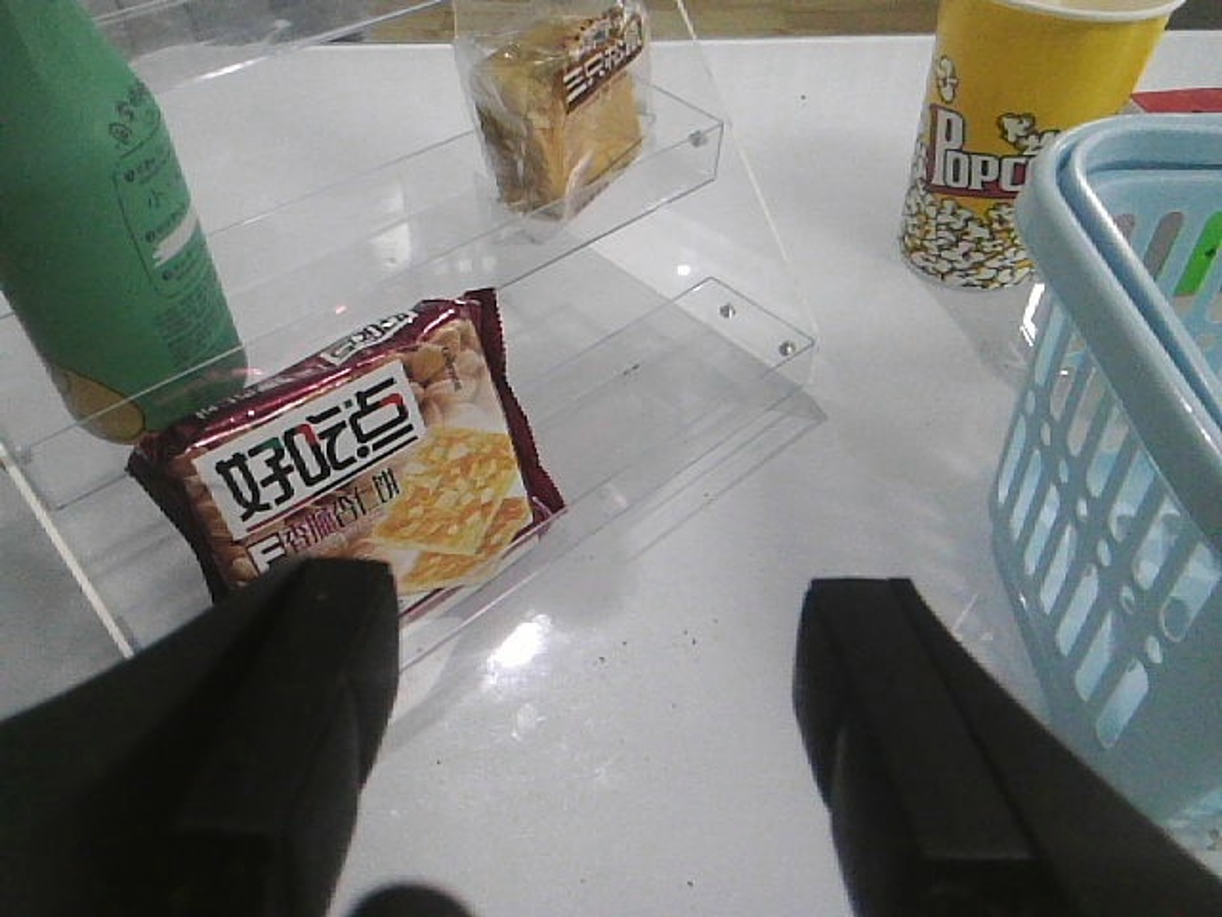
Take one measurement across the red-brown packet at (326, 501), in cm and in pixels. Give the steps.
Physical size ≈ 13.8 cm
Opposite edges: (201, 564), (520, 405)
Size in pixels = sqrt((520 - 201)^2 + (564 - 405)^2) = 356 px
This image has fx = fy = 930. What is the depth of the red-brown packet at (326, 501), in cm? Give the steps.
Depth = focal length * physical size / size in pixels = 930 * 13.8 / 356 = 36.1 cm
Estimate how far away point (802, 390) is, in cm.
51.7
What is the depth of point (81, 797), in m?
0.069
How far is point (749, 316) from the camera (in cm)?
56.1
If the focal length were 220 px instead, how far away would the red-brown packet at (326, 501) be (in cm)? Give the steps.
Depth = focal length * physical size / size in pixels = 220 * 13.8 / 356 = 8.5 cm
